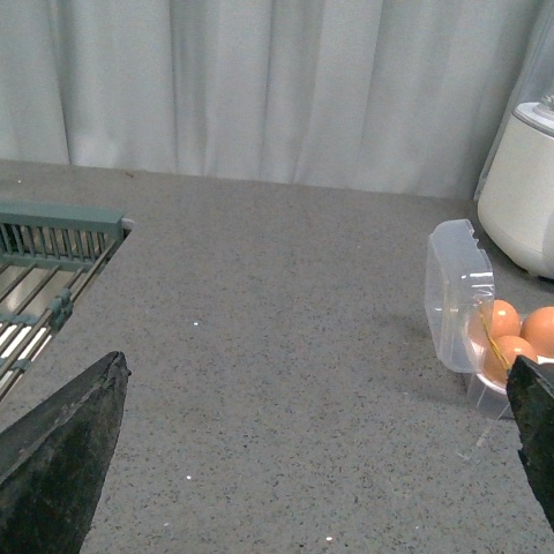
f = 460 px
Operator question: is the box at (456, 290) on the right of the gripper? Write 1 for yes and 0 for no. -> 1
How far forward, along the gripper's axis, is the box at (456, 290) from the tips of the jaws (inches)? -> 7.5
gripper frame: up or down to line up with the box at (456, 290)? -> down
